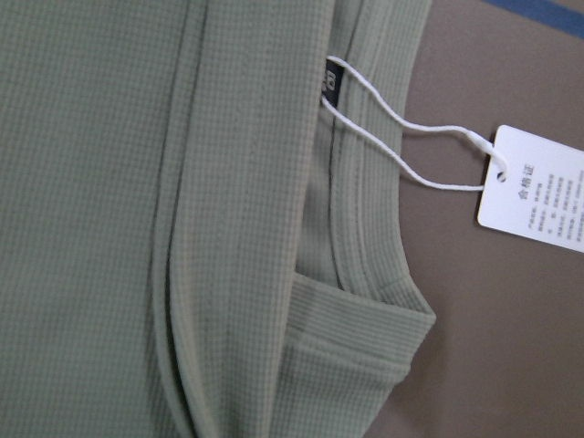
**Question:** More than 0.07 meters between the camera and the spot at pixel (132, 164)?
Options: Yes | No
**Answer:** Yes

**Question:** More than 0.096 meters between the camera and the spot at pixel (526, 188)?
Options: No | Yes
**Answer:** Yes

**Question:** More than 0.08 meters between the camera and the spot at pixel (341, 124)?
Options: No | Yes
**Answer:** Yes

**Question:** More than 0.1 meters between the camera and the spot at pixel (286, 63)?
Options: Yes | No
**Answer:** Yes

**Question:** More than 0.4 meters between the camera and the spot at pixel (429, 251)?
Options: No | Yes
**Answer:** No

